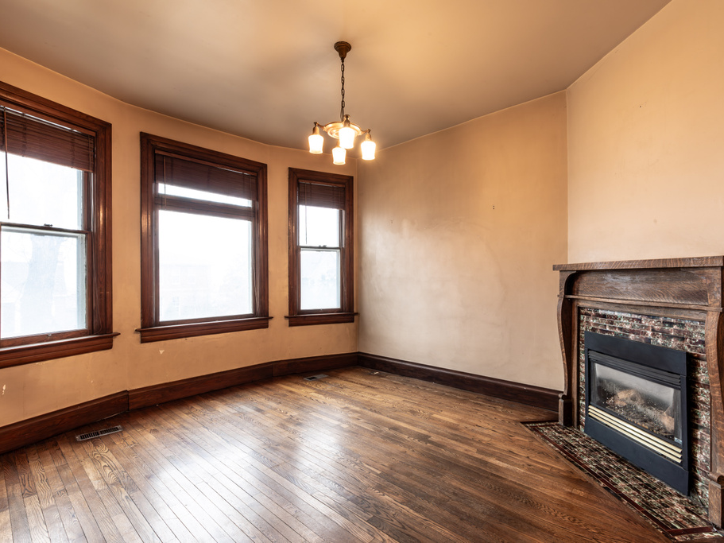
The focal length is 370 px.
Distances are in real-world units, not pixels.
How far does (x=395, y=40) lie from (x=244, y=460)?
130 inches

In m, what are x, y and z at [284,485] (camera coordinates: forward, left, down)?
(2.34, 0.49, 1.36)

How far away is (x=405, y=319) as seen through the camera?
4924 mm

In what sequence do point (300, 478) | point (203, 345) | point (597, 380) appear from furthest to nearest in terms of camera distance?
point (203, 345) > point (597, 380) > point (300, 478)

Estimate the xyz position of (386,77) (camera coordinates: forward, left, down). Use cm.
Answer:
(330, -23, -175)

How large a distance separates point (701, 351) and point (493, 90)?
274 cm

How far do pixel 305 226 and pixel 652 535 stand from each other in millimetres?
4567

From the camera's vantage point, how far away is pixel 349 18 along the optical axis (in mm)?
2551

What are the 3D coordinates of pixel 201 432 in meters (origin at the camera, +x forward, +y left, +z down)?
(3.17, 1.37, 1.37)

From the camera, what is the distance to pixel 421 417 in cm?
343

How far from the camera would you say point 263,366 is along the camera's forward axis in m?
4.82

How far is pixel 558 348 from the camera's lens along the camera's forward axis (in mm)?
3488

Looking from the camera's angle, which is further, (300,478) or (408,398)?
(408,398)

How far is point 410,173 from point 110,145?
3.33m

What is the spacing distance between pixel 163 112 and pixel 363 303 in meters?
3.41

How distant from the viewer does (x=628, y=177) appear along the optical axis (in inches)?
107

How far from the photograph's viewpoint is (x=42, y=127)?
3.19m

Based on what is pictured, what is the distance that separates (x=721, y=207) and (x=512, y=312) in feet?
6.63

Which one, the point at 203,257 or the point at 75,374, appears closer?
the point at 75,374

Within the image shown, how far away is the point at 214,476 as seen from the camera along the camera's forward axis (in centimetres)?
246

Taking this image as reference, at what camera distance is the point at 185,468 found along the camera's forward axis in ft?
8.44

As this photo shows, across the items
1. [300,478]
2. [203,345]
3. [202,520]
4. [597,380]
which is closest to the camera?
[202,520]

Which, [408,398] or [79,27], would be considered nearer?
[79,27]
